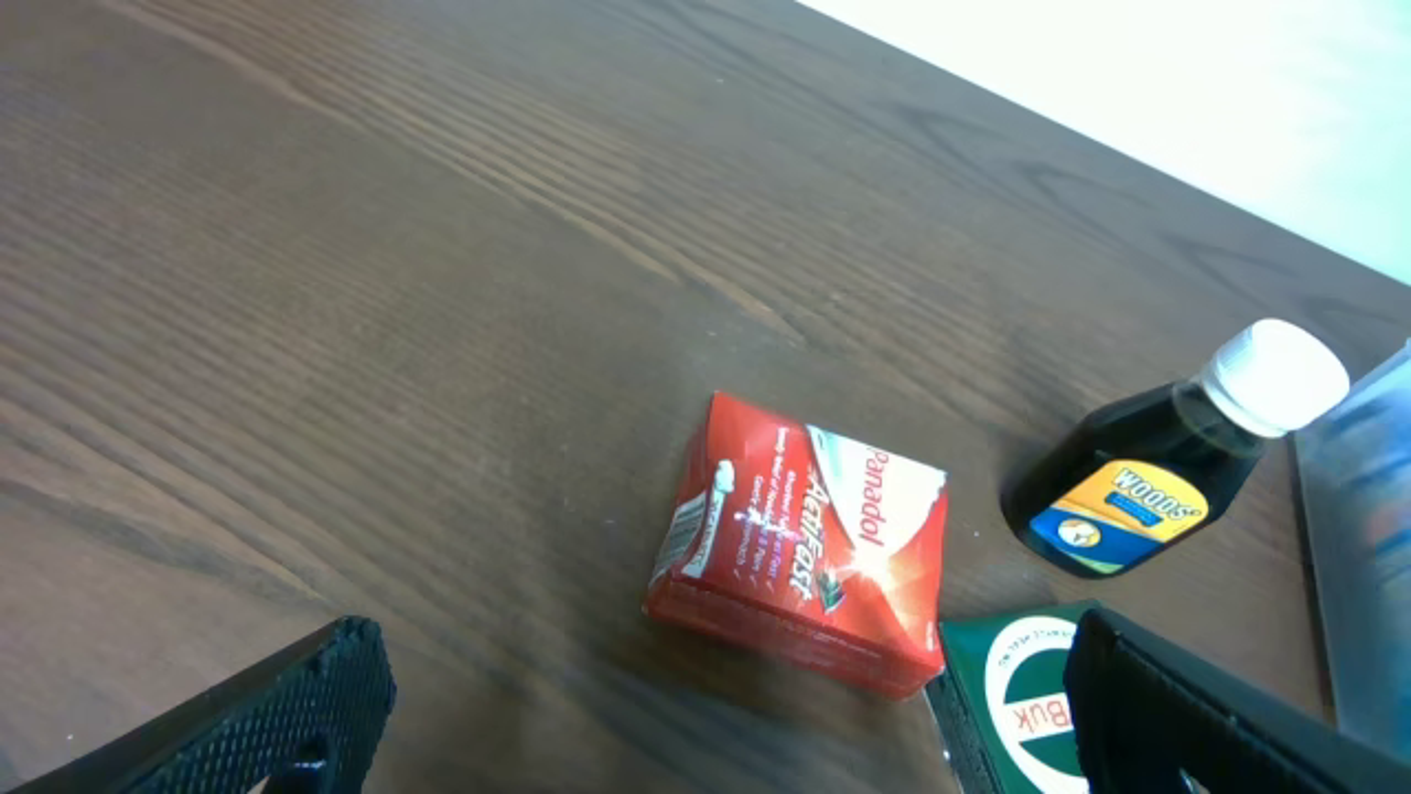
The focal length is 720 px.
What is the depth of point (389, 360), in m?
0.25
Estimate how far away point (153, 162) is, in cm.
27.6
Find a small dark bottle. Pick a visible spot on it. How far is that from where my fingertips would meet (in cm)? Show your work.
Where the fingertips would meet: pixel (704, 652), depth ≈ 9.5 cm
Small dark bottle: pixel (1143, 473), depth ≈ 23.1 cm
Ahead = object depth - fingertip depth = 23.1 - 9.5 = 13.6 cm
Right of the fingertips ≈ 14.1 cm
Down from the fingertips ≈ -0.9 cm
Straight-line distance = √(ahead² + right² + down²) = √(13.6² + 14.1² + (-0.9)²) = 19.6 cm
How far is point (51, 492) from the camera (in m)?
0.20
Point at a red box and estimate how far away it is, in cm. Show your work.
Pixel: (796, 572)
Edges: (678, 501), (937, 588)
Apparent size = √((937 - 678)² + (588 - 501)²) = 273 px
Physical size ≈ 8.3 cm
Depth = focal length · physical size / apparent size = 720 · 8.3 / 273 = 21.9 cm
